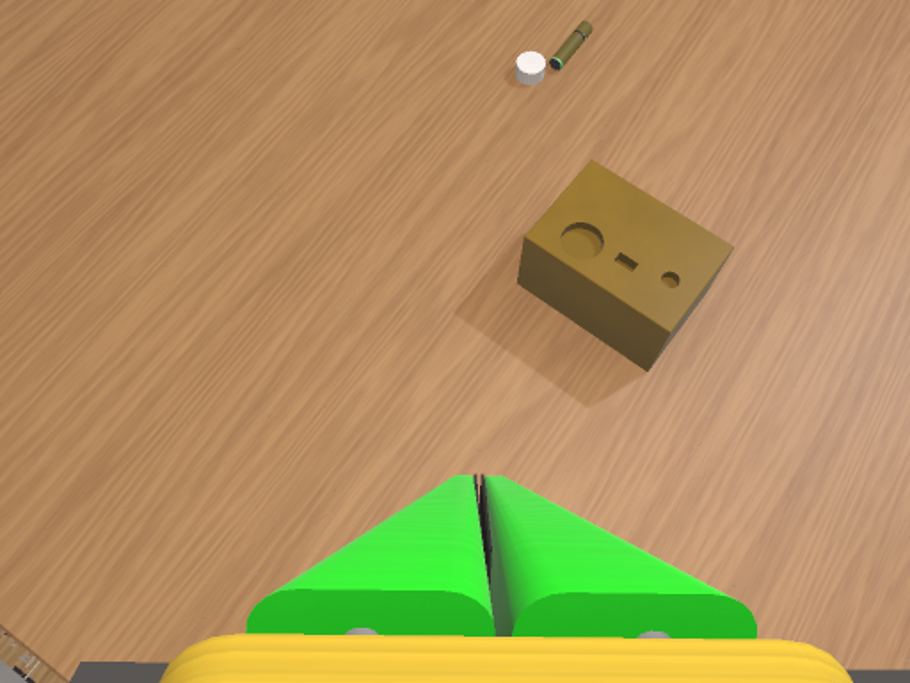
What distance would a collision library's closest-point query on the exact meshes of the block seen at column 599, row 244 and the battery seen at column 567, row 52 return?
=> 12 cm
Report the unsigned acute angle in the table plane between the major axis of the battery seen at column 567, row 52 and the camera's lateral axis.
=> 56°
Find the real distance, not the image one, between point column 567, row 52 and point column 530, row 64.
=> 3 cm
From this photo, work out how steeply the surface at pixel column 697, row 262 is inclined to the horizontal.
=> 0°
